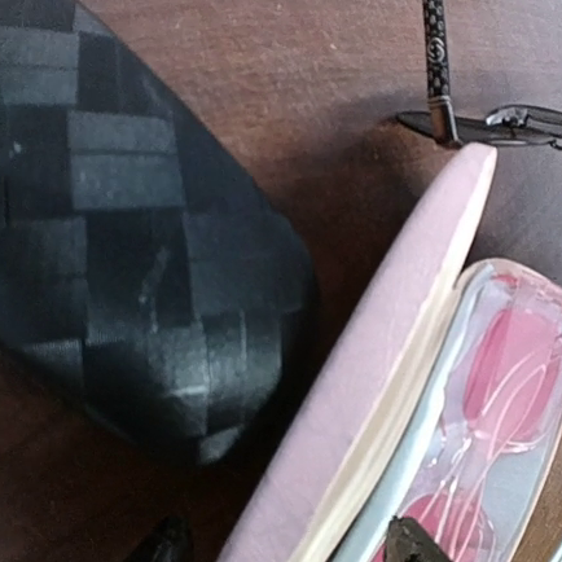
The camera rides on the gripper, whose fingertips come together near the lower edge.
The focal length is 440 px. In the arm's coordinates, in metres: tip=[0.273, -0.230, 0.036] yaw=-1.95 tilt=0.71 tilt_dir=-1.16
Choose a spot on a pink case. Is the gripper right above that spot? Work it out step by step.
Pink case: at (341, 442)
Spot straight below the gripper: (236, 500)
Offset right in the picture ≈ 0.000 m
Offset up in the picture ≈ 0.028 m
Picture right, in the arm's axes = (cos(yaw), sin(yaw)) = (cos(-1.95), sin(-1.95)) = (-0.370, -0.929)
Picture up, in the arm's axes = (-sin(yaw), cos(yaw)) = (0.929, -0.370)
Move = offset right · picture right + offset up · picture up = 0.000 · (-0.370, -0.929) + 0.028 · (0.929, -0.370) = (0.026, -0.010) m
Target = tip + move = (0.273, -0.230) + (0.026, -0.010) = (0.299, -0.240) m
Length of the move = √(0.026² + (-0.010)²) = 0.028 m
Lined up (within 0.02 m)? 0.028 ≥ 0.02, so no
